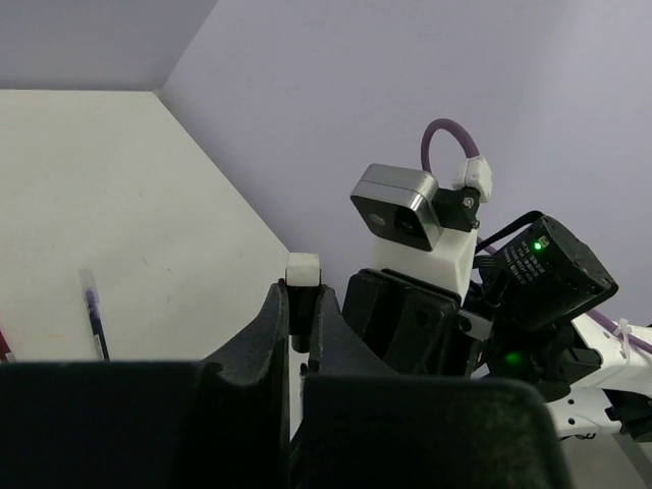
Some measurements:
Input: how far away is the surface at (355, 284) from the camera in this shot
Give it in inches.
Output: 8.6 inches.
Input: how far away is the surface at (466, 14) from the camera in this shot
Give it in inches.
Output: 23.7 inches.
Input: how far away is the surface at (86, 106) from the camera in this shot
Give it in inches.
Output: 24.5 inches.
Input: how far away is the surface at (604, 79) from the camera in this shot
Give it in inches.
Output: 22.6 inches.
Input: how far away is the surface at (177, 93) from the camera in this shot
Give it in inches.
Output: 31.4 inches.
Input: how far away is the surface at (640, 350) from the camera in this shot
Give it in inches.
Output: 14.0 inches.
